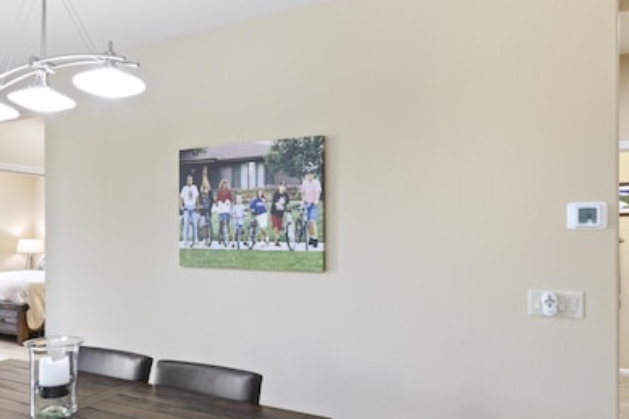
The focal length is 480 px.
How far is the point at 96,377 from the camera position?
2072mm

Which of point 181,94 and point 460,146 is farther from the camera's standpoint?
point 181,94

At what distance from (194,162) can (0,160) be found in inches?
103

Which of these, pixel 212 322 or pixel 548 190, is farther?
pixel 212 322

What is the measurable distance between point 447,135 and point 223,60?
4.73 feet

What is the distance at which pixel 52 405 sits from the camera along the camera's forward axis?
1.58m

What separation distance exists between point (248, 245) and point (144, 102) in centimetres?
125

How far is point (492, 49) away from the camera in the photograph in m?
2.46

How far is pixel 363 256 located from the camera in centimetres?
261

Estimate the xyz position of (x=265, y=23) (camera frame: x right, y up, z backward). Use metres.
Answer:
(-0.30, 1.08, -2.95)

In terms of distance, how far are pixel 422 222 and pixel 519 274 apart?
506 millimetres

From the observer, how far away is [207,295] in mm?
2951

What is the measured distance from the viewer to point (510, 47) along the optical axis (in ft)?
7.97

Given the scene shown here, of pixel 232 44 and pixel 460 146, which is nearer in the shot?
pixel 460 146

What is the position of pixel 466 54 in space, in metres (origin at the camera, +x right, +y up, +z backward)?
(0.72, 0.74, -2.50)

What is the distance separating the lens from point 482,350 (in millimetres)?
2357

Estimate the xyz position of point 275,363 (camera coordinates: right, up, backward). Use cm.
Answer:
(-23, -91, -277)

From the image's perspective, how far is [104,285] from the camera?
326 cm

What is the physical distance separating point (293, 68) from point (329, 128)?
43 centimetres

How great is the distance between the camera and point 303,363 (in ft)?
8.88

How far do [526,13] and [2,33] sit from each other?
3.04 meters
